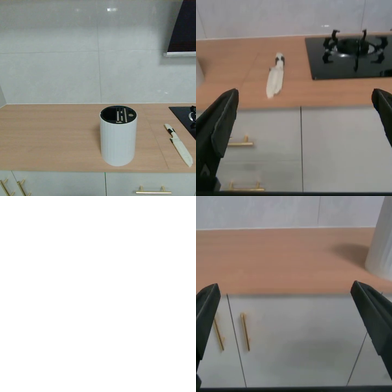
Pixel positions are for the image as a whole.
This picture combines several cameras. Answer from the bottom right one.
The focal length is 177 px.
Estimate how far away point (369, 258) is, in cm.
46.7
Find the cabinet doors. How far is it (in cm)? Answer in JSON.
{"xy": [290, 332], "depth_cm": 52.3}
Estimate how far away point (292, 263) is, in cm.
52.4
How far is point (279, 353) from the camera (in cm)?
58.8
